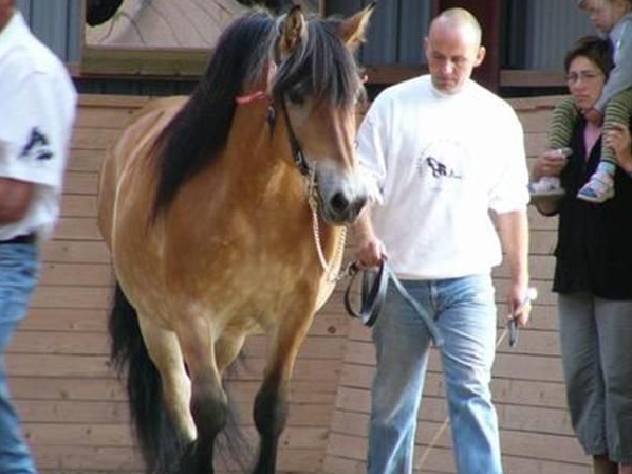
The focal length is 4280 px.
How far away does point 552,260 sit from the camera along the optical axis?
20644mm

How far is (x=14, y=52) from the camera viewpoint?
38.6ft

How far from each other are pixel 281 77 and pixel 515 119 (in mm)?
1277

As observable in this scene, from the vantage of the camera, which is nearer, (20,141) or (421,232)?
(20,141)

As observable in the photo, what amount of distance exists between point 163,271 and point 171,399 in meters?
1.40

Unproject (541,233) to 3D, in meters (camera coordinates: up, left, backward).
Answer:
(0.02, -1.10, -20.93)

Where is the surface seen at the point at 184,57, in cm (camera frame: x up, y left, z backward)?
(101, 74, -2408)

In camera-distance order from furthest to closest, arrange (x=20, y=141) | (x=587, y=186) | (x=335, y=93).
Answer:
(x=587, y=186), (x=335, y=93), (x=20, y=141)

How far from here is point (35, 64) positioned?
1175 cm

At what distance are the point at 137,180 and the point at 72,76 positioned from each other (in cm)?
630

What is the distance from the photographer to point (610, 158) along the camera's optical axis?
18.9 meters

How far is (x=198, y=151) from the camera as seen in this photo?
1723cm

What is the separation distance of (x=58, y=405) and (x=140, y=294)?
445cm

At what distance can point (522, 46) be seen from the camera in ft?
79.4

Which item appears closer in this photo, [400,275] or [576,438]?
[400,275]

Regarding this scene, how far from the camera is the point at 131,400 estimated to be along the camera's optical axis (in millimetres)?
19964

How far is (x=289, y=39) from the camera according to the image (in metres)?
16.2

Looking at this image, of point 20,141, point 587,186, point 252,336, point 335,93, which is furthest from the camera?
point 252,336

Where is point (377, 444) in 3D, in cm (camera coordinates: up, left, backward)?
(-82, -24, -1681)

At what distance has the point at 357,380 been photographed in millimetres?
22451

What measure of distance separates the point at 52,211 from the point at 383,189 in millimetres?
4592

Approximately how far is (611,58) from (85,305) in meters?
4.45

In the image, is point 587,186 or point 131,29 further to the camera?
point 131,29
